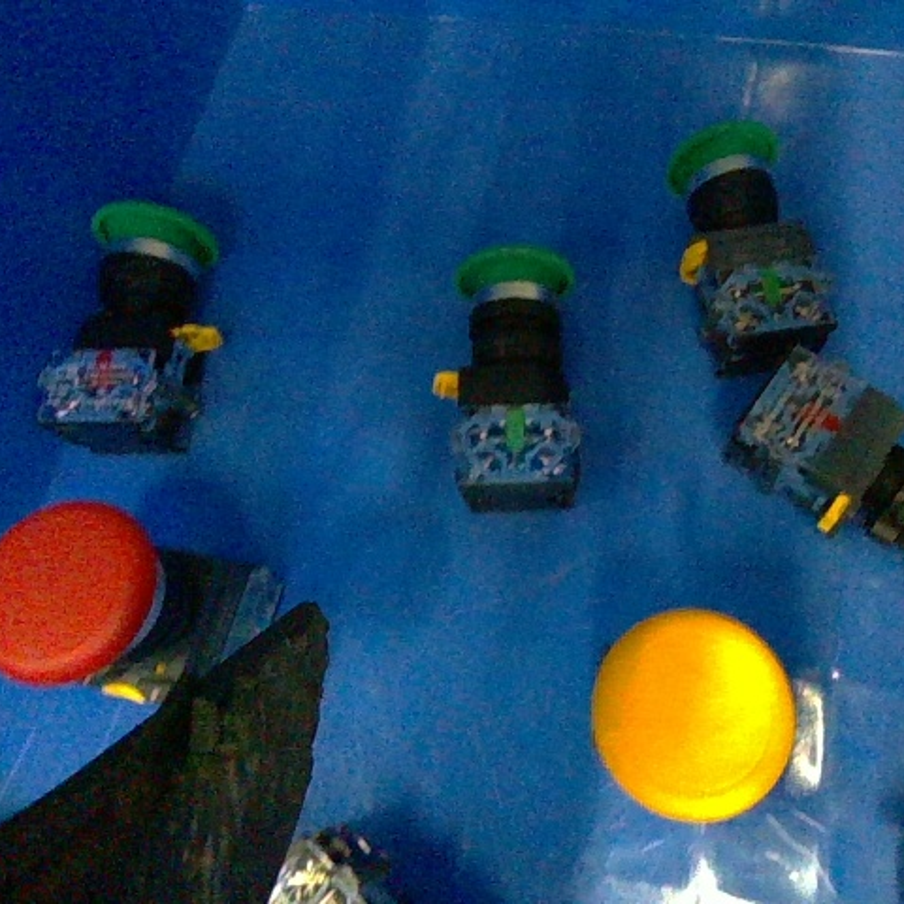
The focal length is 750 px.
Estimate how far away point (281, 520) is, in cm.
22.8
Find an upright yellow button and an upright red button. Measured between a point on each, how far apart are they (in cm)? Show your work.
Upright yellow button: pixel (692, 712), depth: about 14.3 cm
Upright red button: pixel (61, 592), depth: about 15.7 cm
Difference across the image: about 13.2 cm
Depth difference = 15.7 - 14.3 = 1.4 cm
Distance = sqrt(difference across the image^2 + depth difference^2) = sqrt(13.2^2 + 1.4^2) = 13.3 cm
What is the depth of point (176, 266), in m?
0.240
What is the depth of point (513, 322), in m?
0.221
